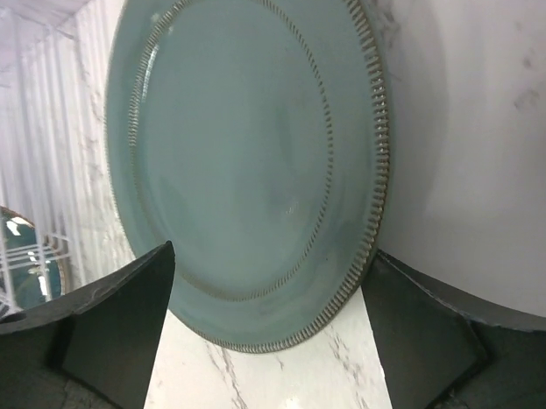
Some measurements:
* **the large grey-green plate at x=244, y=169 distance from viewpoint (centimeters):** 19.0
* **the spot at x=282, y=267 z distance from camera (centimeters):** 17.9
* **the spot at x=526, y=321 distance to camera (centimeters):** 6.7
* **nearer item, the spot at x=195, y=192 vs the spot at x=539, y=157:** spot at x=539, y=157
* **the spot at x=215, y=107 depth value (centimeters):** 19.8
* **the spot at x=72, y=73 rearward offset from the spot at x=515, y=303 (centimeters):** 21.3
* **Euclidean distance the large grey-green plate at x=244, y=169 to the spot at x=195, y=192 (centimeters):** 4.8
